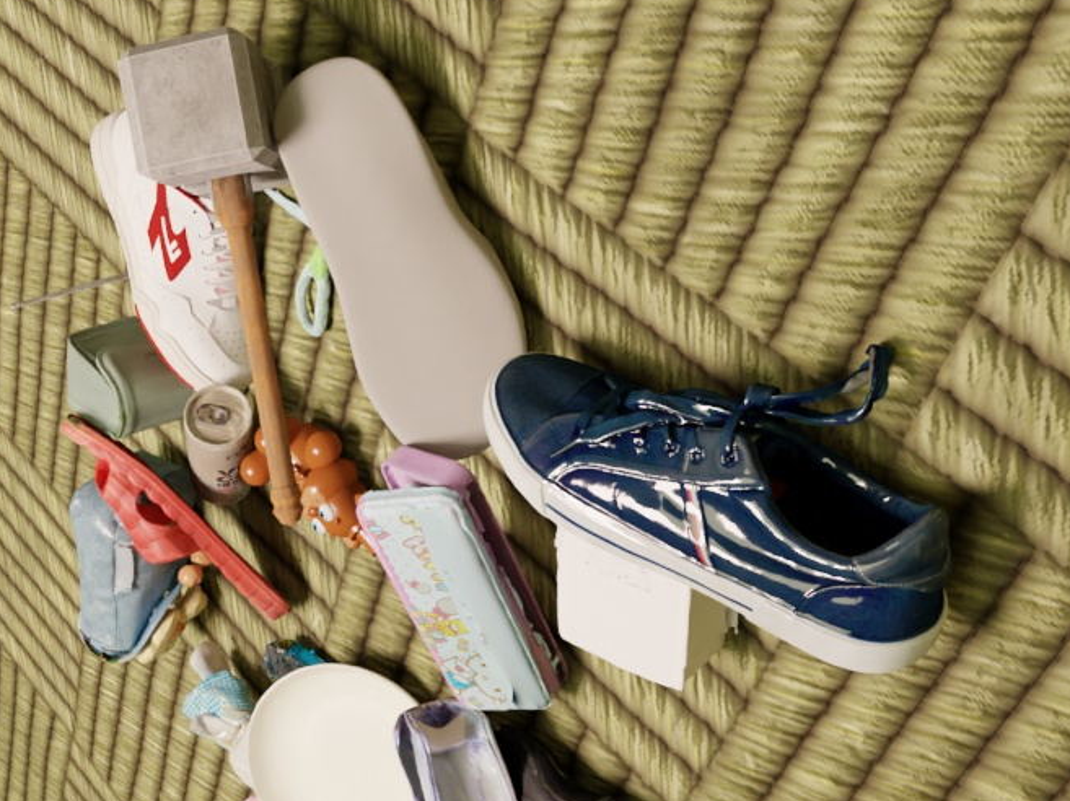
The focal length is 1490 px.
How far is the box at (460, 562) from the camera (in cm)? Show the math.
Edges: (391, 454), (536, 710)
True size across the line of sight ≈ 19.5 cm
Size in the image = sqrt((536 - 391)^2 + (710 - 454)^2) = 294 px
Distance from the camera = focal length * true size / size in the image = 1490 * 19.5 / 294 = 98.8 cm
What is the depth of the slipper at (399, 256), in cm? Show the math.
Edges: (335, 57), (475, 455)
True size across the line of sight ≈ 27.6 cm
Size in the image = sqrt((475 - 335)^2 + (455 - 57)^2) = 422 px
Distance from the camera = focal length * true size / size in the image = 1490 * 27.6 / 422 = 97.5 cm
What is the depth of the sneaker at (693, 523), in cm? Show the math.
Edges: (534, 508), (941, 511)
True size across the line of sight ≈ 22.1 cm
Size in the image = sqrt((941 - 534)^2 + (511 - 508)^2) = 407 px
Distance from the camera = focal length * true size / size in the image = 1490 * 22.1 / 407 = 80.9 cm
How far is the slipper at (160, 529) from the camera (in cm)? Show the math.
Edges: (68, 417), (273, 619)
True size across the line of sight ≈ 23.9 cm
Size in the image = sqrt((273 - 68)^2 + (619 - 417)^2) = 288 px
Distance from the camera = focal length * true size / size in the image = 1490 * 23.9 / 288 = 123.6 cm
